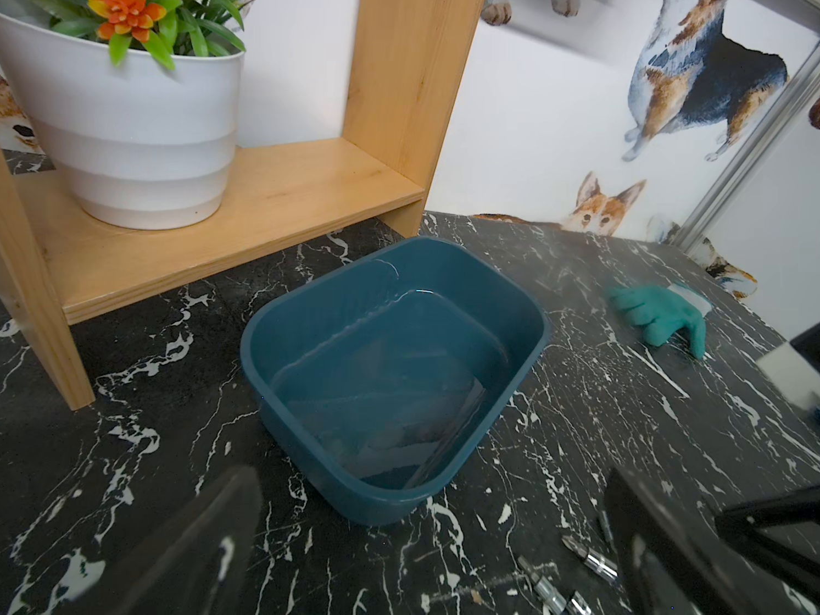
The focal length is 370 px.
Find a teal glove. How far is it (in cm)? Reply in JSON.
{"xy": [657, 309], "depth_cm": 51.5}
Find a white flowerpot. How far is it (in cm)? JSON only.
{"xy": [137, 128], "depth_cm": 20.8}
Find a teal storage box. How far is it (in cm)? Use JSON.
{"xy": [389, 357], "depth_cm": 33.4}
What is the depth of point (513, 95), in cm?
53.8
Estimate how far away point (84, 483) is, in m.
0.208
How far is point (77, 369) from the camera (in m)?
0.220
